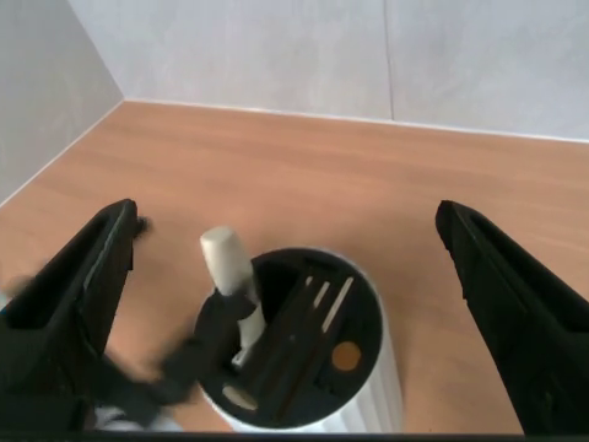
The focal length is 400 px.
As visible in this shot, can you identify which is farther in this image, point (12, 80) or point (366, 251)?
point (12, 80)

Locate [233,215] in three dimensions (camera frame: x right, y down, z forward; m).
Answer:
(-0.112, -0.011, 0.728)

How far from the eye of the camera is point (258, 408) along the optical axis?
0.270m

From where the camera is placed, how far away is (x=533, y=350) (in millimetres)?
87

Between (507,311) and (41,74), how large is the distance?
110.5 cm

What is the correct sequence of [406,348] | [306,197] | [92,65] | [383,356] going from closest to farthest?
1. [383,356]
2. [406,348]
3. [306,197]
4. [92,65]

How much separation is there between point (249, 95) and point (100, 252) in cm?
81.7

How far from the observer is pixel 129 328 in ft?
1.999

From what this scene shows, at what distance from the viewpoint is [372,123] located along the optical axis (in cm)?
76.8

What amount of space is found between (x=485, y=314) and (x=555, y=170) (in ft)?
1.965

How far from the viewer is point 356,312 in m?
0.294

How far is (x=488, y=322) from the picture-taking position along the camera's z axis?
103 mm

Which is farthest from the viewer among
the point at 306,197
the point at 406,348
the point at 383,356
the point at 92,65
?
the point at 92,65

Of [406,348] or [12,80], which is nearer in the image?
[406,348]

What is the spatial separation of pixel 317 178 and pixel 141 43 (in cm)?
54.4

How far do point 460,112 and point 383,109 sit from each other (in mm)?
128

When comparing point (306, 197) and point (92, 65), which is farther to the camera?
point (92, 65)

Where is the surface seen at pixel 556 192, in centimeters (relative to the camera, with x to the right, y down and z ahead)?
(36.0, -4.0, 58.2)

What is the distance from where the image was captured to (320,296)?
30.6cm

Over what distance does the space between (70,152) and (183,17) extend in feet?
1.671

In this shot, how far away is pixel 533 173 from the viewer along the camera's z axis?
1.996ft

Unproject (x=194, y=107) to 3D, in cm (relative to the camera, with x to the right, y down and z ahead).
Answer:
(-25.1, -28.4, 98.1)

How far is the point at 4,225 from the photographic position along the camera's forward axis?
0.943m
